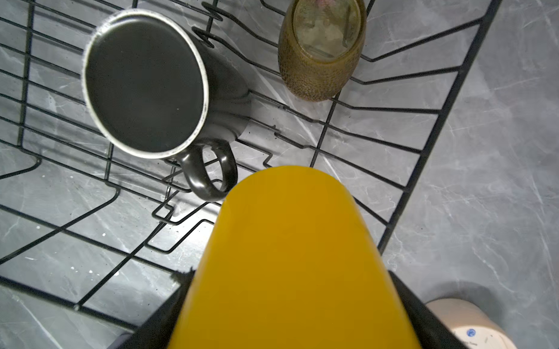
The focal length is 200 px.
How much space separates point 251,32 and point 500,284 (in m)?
0.428

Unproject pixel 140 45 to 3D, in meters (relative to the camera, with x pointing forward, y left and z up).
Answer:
(0.119, 0.080, 0.070)

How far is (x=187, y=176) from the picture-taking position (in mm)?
145

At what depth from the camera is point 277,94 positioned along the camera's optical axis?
23.1cm

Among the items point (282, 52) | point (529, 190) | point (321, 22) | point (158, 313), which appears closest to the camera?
point (158, 313)

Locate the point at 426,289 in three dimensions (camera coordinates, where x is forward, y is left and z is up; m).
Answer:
(0.265, -0.197, -0.144)

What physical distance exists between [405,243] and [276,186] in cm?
24.7

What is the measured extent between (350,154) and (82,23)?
0.339 meters

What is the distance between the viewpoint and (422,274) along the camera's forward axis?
0.262 metres

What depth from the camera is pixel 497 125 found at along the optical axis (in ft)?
0.707

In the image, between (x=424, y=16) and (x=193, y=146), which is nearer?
(x=193, y=146)

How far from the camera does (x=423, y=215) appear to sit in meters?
0.245

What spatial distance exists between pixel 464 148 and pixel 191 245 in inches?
14.21

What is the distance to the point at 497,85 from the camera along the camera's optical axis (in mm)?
207

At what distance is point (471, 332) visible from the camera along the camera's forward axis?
240mm

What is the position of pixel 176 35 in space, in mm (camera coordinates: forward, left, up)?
(114, 57, 73)

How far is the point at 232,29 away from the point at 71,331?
1.560ft

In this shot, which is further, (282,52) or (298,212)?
(282,52)

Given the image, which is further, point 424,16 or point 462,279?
point 462,279

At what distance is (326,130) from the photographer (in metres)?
0.234

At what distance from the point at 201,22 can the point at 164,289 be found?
333 millimetres

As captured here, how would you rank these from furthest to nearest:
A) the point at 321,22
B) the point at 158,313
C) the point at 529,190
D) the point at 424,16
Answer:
the point at 529,190, the point at 424,16, the point at 321,22, the point at 158,313

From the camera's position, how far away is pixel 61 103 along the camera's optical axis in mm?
262
